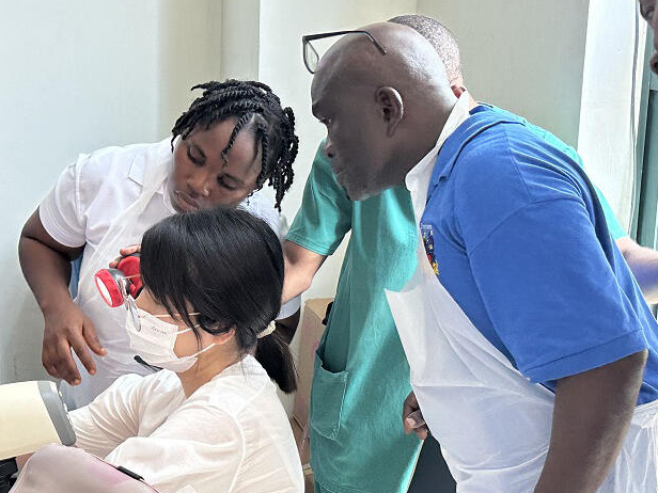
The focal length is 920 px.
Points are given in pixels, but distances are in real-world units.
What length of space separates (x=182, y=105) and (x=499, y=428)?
2255 millimetres

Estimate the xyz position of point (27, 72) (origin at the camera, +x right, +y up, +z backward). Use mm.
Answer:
(-959, 555, -2924)

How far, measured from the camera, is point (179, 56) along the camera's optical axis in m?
3.08

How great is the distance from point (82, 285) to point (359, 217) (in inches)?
27.0

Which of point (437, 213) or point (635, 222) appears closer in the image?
point (437, 213)

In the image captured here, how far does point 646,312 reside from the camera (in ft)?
3.67

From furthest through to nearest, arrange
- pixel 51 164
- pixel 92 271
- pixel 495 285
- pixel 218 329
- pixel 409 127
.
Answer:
1. pixel 51 164
2. pixel 92 271
3. pixel 218 329
4. pixel 409 127
5. pixel 495 285

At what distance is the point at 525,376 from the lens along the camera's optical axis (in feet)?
3.24

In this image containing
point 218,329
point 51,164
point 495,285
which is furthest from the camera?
point 51,164

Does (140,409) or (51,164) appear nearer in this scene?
(140,409)

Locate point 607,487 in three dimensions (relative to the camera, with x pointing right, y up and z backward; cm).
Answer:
(33, -28, -108)

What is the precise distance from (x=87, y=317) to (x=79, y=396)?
0.61ft

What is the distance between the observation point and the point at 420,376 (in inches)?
46.1

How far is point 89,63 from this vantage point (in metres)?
2.99

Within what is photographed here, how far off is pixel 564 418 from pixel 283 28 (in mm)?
1860

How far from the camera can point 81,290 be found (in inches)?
77.9

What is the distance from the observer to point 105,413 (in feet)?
5.03

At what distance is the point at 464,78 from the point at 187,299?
3.94 ft

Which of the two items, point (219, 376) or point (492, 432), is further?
point (219, 376)

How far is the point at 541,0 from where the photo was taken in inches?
79.4

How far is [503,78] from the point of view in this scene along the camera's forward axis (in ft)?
7.09

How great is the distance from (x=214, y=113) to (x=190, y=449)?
0.80m

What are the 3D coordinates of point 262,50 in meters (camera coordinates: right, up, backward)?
(-0.19, 0.55, -2.59)
